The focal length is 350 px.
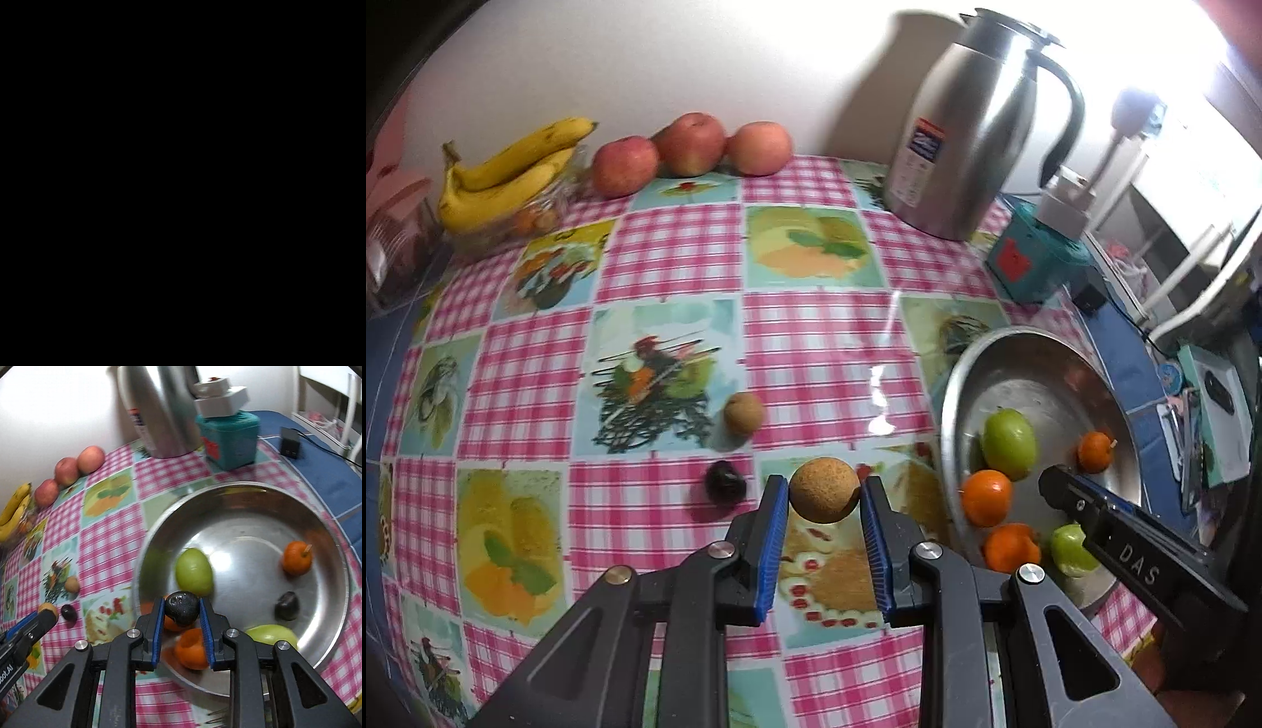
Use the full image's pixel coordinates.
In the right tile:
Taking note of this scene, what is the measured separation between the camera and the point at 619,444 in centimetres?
18.3

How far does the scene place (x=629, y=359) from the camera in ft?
0.679

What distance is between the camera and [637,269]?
0.781 feet

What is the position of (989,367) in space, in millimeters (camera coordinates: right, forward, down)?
(128, 238, -21)

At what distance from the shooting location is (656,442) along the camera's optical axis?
188 mm

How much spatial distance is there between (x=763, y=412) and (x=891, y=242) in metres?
0.211

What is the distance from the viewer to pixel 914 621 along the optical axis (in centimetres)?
6.2

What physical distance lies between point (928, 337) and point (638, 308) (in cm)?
22.2

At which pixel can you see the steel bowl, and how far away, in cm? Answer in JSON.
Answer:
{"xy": [1032, 359], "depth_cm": 25.2}

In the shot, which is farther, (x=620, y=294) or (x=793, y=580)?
(x=620, y=294)

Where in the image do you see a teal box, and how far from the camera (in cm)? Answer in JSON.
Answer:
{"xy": [1035, 258], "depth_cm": 25.4}

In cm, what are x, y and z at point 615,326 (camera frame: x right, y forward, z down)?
(-14.8, 21.5, -4.9)

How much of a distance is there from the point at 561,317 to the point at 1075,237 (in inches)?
17.15

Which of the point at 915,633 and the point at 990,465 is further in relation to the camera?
the point at 990,465

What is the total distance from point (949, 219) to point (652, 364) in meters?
0.310

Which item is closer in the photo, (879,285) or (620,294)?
(620,294)

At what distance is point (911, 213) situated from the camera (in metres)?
0.314

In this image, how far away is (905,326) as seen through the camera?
25.7 cm

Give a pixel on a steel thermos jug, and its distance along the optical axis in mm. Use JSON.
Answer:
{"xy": [971, 124], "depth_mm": 214}

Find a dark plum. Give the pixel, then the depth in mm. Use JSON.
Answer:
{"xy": [725, 482], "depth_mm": 167}

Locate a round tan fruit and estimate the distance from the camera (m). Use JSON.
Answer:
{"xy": [824, 489], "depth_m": 0.110}

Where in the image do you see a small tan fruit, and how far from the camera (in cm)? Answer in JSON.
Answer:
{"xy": [744, 413], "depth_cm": 18.4}

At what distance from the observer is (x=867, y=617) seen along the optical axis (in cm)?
16.5
